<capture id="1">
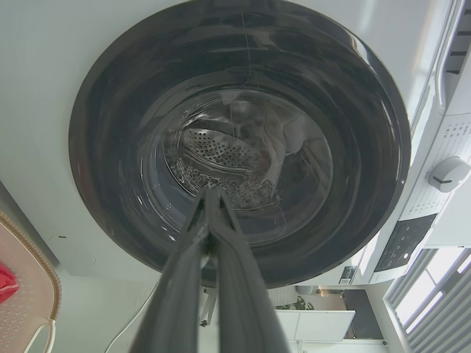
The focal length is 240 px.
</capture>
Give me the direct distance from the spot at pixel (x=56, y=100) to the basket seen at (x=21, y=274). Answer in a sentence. The real-world distance between the spot at pixel (x=56, y=100) and the basket seen at (x=21, y=274) is approximately 31.4 centimetres.
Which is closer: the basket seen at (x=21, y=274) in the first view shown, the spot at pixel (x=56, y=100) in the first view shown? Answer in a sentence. Of the basket seen at (x=21, y=274) in the first view shown and the spot at pixel (x=56, y=100) in the first view shown, the one in front from the camera's view is the spot at pixel (x=56, y=100) in the first view shown.
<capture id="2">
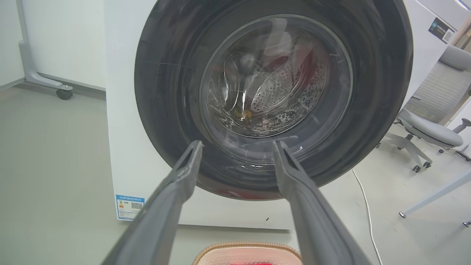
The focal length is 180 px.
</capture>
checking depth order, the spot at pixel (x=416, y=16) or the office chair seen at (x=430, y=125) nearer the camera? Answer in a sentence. Between the spot at pixel (x=416, y=16) and the office chair seen at (x=430, y=125), the one that comes first in depth is the spot at pixel (x=416, y=16).
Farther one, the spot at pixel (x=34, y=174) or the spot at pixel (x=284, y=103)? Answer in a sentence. From the camera's viewpoint, the farther of the spot at pixel (x=34, y=174) and the spot at pixel (x=284, y=103) is the spot at pixel (x=34, y=174).
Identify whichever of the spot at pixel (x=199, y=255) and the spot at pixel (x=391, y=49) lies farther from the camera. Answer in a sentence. From the camera's viewpoint, the farther of the spot at pixel (x=199, y=255) and the spot at pixel (x=391, y=49) is the spot at pixel (x=199, y=255).
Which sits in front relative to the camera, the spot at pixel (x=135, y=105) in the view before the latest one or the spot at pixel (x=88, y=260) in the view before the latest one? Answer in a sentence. Comparing the spot at pixel (x=135, y=105) in the view before the latest one with the spot at pixel (x=88, y=260) in the view before the latest one, the nearer to the camera is the spot at pixel (x=135, y=105) in the view before the latest one.
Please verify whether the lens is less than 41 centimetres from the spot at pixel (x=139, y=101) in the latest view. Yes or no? Yes.
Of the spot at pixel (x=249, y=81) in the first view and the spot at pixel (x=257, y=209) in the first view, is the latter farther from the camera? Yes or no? Yes.
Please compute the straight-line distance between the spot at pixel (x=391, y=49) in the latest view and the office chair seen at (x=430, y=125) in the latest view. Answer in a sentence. The real-world distance between the spot at pixel (x=391, y=49) in the latest view and the office chair seen at (x=430, y=125) in the latest view is approximately 164.5 centimetres.
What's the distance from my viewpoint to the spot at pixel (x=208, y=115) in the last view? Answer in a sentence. In camera coordinates, the spot at pixel (x=208, y=115) in the last view has a depth of 35.5 centimetres.
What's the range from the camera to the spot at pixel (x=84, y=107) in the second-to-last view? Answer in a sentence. The camera is separated from the spot at pixel (x=84, y=107) in the second-to-last view by 27.6 centimetres.
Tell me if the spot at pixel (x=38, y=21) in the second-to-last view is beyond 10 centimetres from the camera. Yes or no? Yes.
